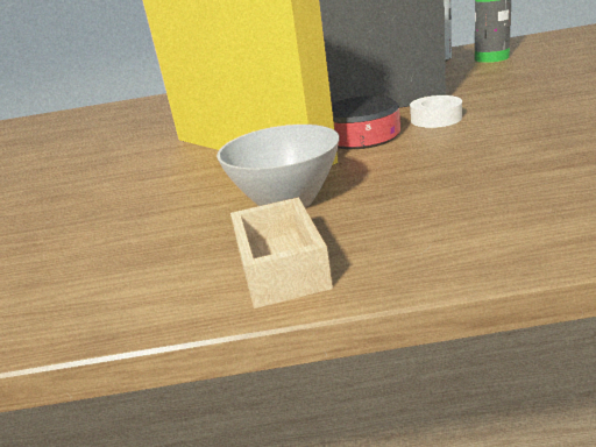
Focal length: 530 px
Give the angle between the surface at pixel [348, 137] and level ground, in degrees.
90
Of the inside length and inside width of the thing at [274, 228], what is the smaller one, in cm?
3.9
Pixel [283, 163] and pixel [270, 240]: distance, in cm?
11.5
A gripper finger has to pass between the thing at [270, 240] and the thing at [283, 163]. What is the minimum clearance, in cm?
1.9
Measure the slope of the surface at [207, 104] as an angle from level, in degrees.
90
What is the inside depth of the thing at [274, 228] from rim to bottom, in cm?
2.5
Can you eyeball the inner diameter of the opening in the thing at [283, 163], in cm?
9.8
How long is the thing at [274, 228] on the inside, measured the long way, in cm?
6.6
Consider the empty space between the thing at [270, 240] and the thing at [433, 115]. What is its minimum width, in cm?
25.0
